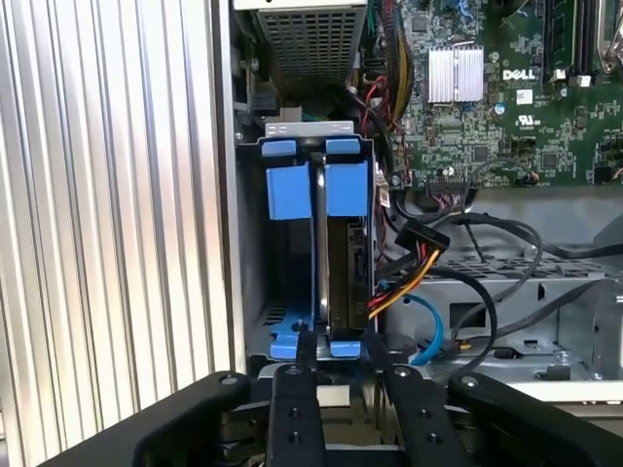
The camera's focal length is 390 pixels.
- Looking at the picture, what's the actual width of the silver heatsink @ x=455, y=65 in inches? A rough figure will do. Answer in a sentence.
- The true width of the silver heatsink @ x=455, y=65 is 2 inches.
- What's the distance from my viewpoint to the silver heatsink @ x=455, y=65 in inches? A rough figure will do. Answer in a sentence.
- Looking through the camera, the silver heatsink @ x=455, y=65 is about 12 inches away.
